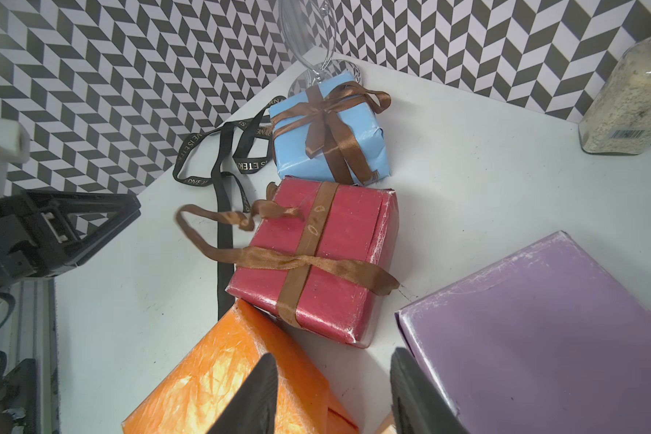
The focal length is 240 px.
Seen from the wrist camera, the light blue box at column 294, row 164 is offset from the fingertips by 0.030 meters left.
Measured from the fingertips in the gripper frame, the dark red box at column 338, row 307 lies 0.014 meters right, 0.057 meters down and 0.086 meters forward.
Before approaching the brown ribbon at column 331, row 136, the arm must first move 0.014 meters right and 0.043 meters up.
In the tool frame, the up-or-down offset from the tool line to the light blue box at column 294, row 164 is 0.014 meters up.
